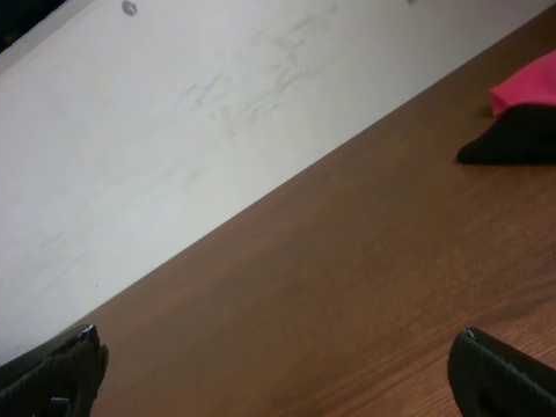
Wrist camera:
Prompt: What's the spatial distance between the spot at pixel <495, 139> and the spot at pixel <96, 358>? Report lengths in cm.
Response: About 41.0 centimetres, straight-line.

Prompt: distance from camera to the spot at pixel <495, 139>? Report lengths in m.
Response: Somewhere near 0.384 metres.

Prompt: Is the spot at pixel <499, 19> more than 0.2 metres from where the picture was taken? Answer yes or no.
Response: Yes

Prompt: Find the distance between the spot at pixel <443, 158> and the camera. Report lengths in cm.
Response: Depth: 43.1 centimetres.

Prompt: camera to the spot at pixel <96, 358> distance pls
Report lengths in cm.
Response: It's 9.3 centimetres away.

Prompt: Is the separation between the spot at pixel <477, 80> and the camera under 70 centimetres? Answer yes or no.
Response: Yes

